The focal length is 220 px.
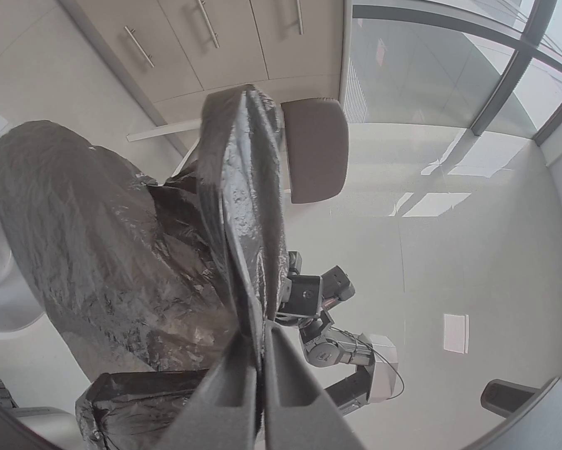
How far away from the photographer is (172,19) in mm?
367

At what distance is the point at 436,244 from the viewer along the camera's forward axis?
3.663 ft

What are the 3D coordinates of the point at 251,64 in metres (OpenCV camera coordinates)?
(-0.076, -0.465, 0.525)

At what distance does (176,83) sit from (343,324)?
4.180 feet

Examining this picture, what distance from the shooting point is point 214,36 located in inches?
16.37

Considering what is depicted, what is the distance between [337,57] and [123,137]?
0.78m

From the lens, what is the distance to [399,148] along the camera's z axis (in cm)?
134.6

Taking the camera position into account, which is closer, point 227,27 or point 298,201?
point 227,27

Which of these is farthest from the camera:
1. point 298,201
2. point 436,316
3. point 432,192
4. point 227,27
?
point 432,192

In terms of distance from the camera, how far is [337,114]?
0.57m

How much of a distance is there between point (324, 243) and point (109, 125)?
1146 mm

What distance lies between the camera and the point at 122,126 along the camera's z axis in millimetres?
623

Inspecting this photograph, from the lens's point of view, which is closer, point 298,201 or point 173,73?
point 173,73

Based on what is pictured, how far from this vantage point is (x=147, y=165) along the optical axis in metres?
0.79

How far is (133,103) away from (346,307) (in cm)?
136.8

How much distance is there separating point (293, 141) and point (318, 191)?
8.90 inches

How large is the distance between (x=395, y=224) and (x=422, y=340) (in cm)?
65.3

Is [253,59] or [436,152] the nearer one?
[253,59]

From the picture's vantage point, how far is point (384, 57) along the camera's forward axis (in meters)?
0.84

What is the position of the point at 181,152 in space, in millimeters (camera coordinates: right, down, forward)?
(-522, -383, 1025)

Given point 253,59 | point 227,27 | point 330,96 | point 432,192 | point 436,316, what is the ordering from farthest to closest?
point 432,192 → point 436,316 → point 330,96 → point 253,59 → point 227,27

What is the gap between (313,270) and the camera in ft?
3.82

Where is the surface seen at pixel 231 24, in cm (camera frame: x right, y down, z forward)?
(-11.1, -50.7, 40.5)
